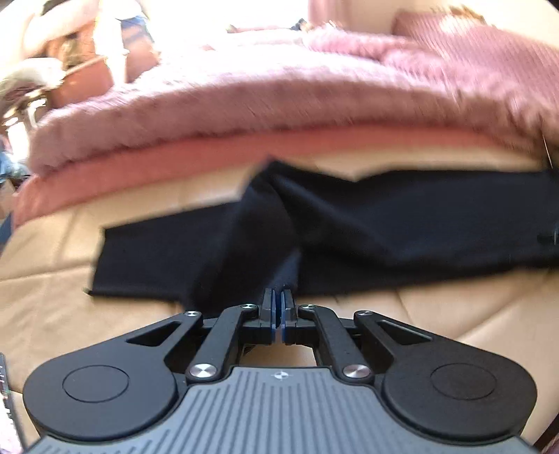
The depth of the surface at (437,273) is 23.0cm.
Measured from the camera, the surface at (421,96) is 49.2cm away.
The depth of the surface at (311,32) is 156.1cm.
